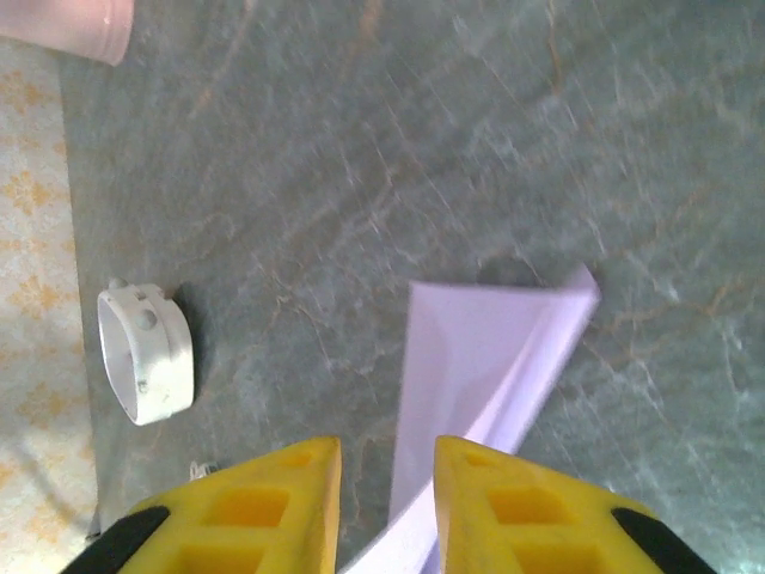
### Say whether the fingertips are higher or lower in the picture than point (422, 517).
Higher

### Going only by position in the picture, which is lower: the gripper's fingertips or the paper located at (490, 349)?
The gripper's fingertips

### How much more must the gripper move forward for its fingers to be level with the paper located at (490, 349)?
Roughly 77 mm

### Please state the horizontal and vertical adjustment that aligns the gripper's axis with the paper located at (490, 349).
38 mm right, 26 mm down

